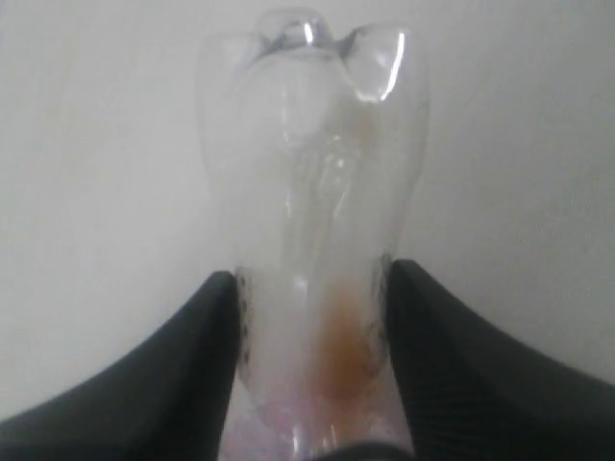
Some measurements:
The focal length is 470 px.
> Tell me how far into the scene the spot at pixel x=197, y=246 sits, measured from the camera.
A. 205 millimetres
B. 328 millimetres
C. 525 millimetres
A
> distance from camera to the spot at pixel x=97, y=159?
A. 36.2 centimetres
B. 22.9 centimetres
B
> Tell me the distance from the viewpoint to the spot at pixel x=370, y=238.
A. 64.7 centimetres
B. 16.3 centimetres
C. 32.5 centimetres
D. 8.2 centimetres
B
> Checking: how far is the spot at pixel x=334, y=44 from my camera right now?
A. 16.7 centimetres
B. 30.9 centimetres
A
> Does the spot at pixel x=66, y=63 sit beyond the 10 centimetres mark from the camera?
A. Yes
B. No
A
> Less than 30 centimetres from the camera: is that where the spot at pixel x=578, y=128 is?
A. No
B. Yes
B
